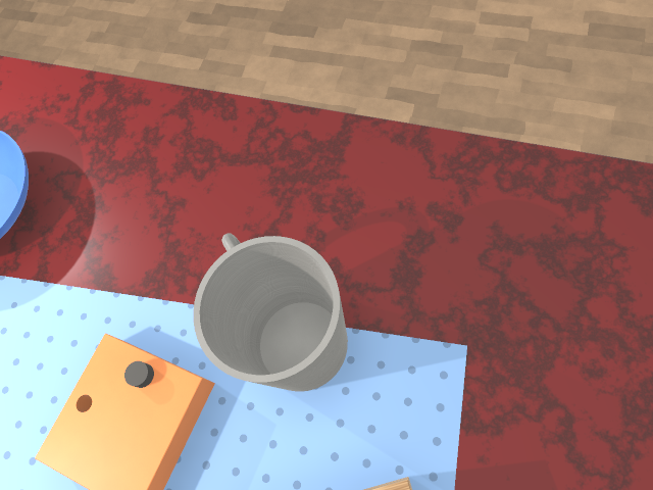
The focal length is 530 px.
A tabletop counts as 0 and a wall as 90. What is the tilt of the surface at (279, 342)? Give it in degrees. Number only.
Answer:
0
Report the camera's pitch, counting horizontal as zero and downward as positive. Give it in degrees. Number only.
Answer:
66
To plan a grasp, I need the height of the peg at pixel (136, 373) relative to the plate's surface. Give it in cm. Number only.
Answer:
1.1
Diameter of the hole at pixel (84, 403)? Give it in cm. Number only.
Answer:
1.4
